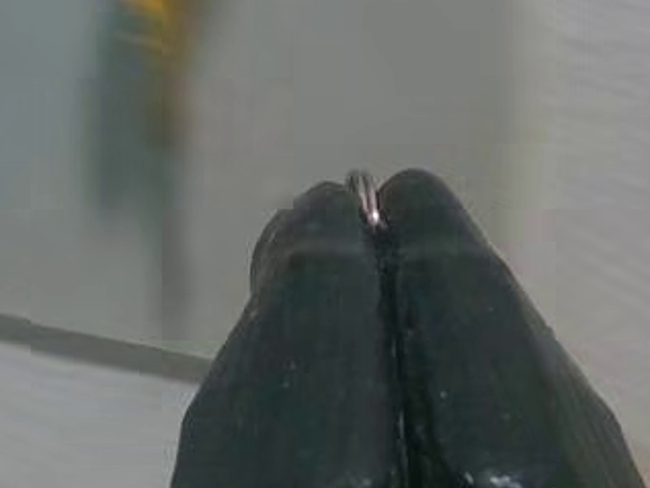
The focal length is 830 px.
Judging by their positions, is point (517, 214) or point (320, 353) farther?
point (517, 214)

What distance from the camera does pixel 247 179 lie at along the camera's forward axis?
0.160 metres

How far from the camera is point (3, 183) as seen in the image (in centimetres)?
18.5

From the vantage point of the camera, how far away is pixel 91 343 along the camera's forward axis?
0.650 feet

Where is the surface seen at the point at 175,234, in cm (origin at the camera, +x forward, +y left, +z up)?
(17.3, 3.1, 0.2)

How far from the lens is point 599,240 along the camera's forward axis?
0.485ft

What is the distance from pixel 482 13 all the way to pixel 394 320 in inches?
3.06

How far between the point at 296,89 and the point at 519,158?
0.041 metres

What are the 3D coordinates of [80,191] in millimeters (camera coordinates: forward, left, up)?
(177, 52, 11)

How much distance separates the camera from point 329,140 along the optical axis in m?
0.151

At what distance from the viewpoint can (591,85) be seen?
5.35 inches

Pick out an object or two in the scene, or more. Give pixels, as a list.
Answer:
- thin ring (359,193)

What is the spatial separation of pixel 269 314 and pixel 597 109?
0.087 meters

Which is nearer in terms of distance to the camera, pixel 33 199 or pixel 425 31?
pixel 425 31

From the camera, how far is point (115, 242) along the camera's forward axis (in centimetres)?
18.0

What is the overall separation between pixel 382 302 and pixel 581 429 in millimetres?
19

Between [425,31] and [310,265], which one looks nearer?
[310,265]

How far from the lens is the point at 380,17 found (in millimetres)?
139
